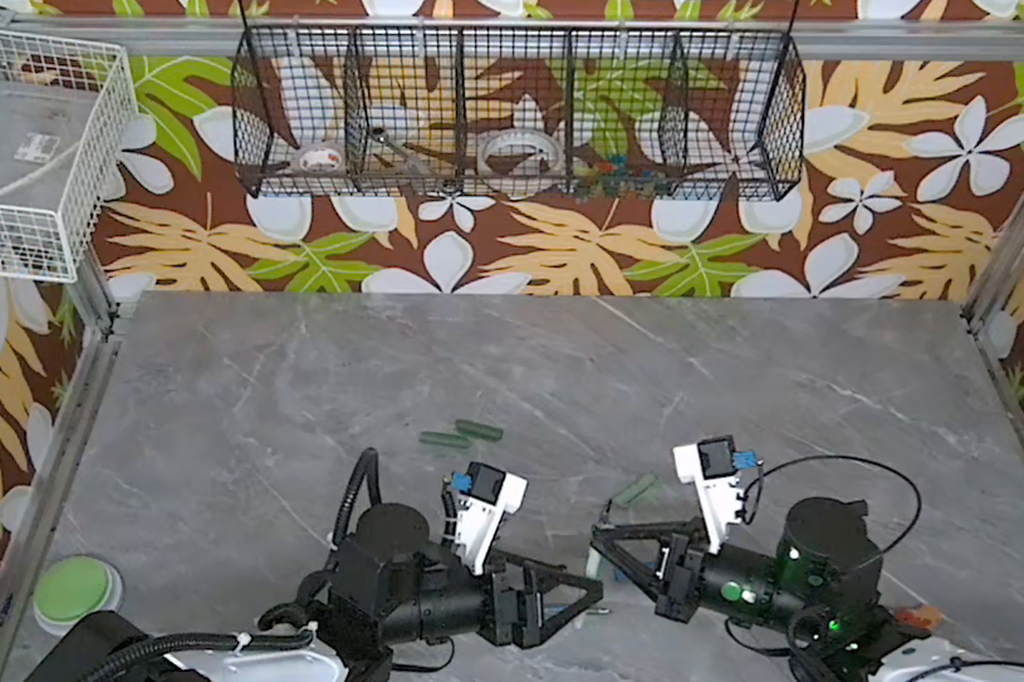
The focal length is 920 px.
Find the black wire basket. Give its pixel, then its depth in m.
(361, 102), 0.987 m
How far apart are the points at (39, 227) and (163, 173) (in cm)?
33.9
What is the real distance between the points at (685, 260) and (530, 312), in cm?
21.4
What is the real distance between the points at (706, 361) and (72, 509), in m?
0.779
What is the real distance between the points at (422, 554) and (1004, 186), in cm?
87.9
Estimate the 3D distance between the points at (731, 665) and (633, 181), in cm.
50.5
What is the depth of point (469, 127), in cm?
101.7
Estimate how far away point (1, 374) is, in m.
1.035
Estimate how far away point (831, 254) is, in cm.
119.9
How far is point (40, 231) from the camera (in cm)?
78.9
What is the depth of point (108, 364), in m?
1.197
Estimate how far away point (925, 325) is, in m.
1.224
